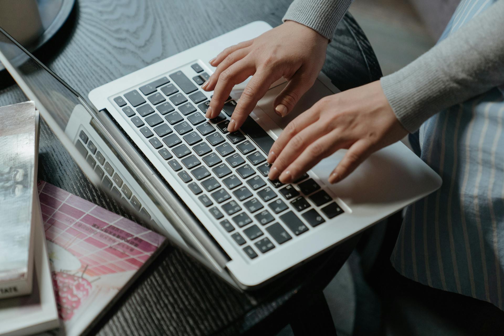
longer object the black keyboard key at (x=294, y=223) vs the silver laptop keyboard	the silver laptop keyboard
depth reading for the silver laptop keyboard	71.7 centimeters
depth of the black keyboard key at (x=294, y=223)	66.3 centimeters
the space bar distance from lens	74.8 centimeters
